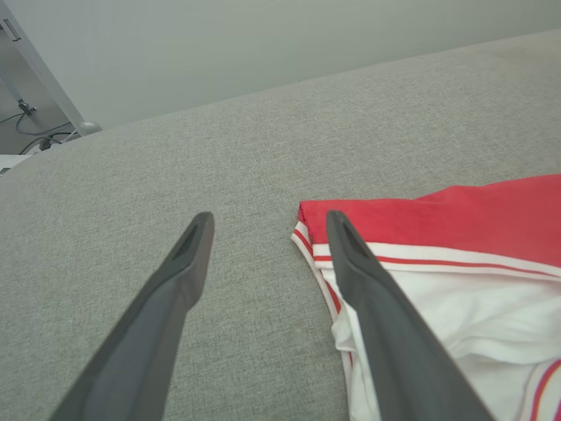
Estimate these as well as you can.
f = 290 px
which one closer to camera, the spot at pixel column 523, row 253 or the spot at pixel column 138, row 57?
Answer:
spot at pixel column 523, row 253
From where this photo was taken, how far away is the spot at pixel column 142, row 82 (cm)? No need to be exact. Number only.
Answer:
49
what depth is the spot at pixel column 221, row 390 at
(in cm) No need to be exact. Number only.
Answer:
16
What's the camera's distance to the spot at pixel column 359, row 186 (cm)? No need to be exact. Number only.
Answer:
23
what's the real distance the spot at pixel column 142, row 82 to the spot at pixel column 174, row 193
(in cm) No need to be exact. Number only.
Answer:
37
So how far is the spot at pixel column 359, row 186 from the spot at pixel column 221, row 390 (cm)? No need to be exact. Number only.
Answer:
17
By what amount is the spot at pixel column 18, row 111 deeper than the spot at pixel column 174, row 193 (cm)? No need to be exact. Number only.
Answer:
86
